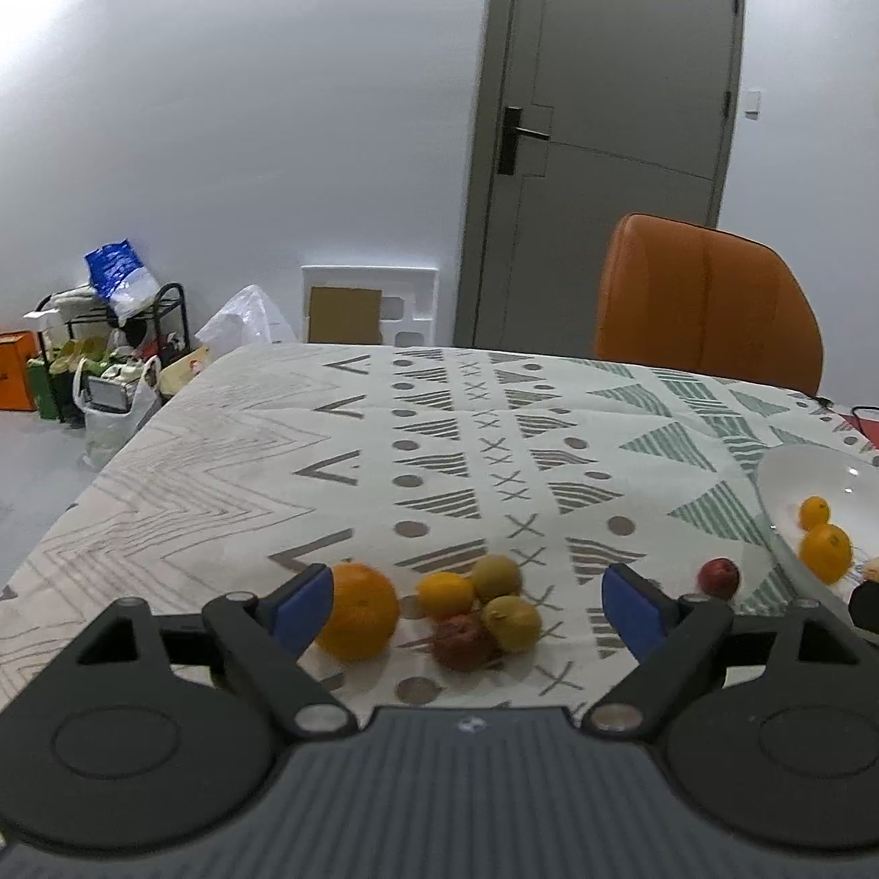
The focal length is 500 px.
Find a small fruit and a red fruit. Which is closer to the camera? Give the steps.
Small fruit: at (514, 621), depth ≈ 21.2 cm
Red fruit: at (717, 578), depth ≈ 24.8 cm
Depths: 21.2 < 24.8
Closer to the camera: small fruit
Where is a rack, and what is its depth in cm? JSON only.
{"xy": [172, 294], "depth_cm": 152.9}
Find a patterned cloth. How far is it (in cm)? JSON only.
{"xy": [408, 462], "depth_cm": 33.3}
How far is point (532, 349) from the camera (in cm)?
177.3
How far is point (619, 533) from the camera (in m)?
0.29
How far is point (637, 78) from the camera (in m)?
1.26
